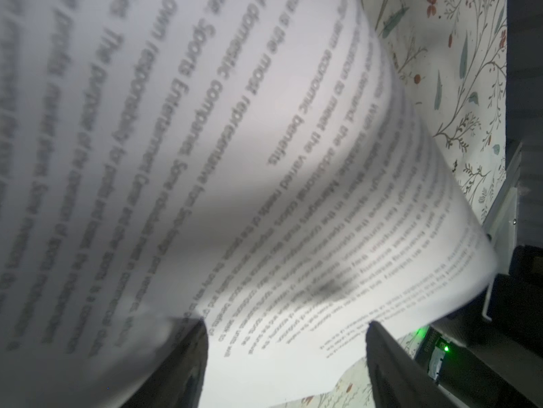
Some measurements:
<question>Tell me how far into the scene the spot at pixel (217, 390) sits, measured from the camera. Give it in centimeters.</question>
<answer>10.9 cm.</answer>
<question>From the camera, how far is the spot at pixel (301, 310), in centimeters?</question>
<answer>10.8 cm.</answer>
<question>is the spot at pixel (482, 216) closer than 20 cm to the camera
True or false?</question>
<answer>False.</answer>
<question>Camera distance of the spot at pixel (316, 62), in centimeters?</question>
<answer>6.0 cm.</answer>
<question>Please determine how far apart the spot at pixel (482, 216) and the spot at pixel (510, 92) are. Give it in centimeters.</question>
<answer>17.1 cm.</answer>
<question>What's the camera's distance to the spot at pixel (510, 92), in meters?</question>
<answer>0.296 m.</answer>
